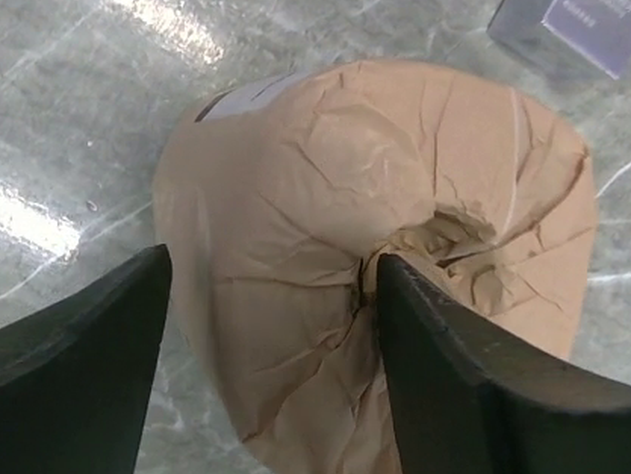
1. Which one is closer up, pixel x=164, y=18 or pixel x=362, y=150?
Pixel x=362, y=150
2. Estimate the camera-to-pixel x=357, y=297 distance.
~144 millimetres
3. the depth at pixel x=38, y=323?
~95 millimetres
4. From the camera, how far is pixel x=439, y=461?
~87 millimetres
